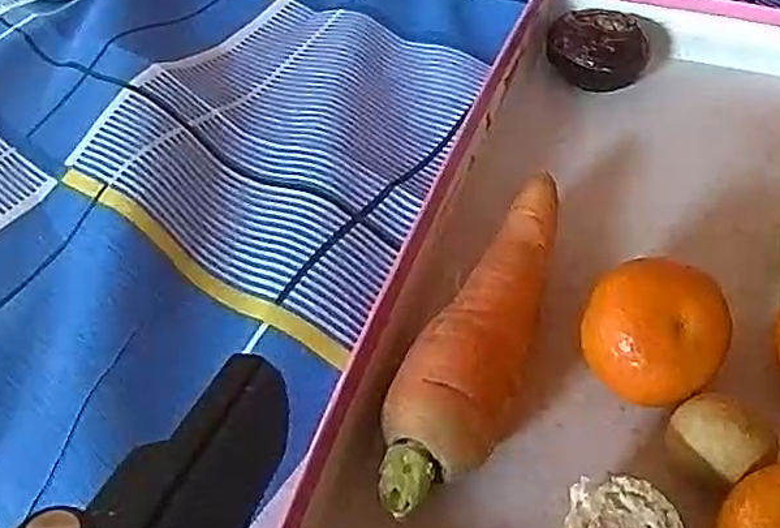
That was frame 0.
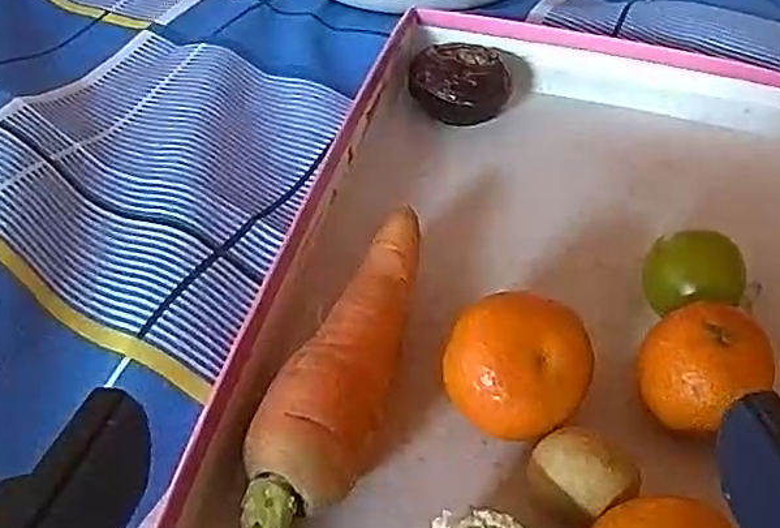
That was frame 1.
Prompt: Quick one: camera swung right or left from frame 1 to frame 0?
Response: Left.

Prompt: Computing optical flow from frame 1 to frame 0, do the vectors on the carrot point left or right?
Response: Right.

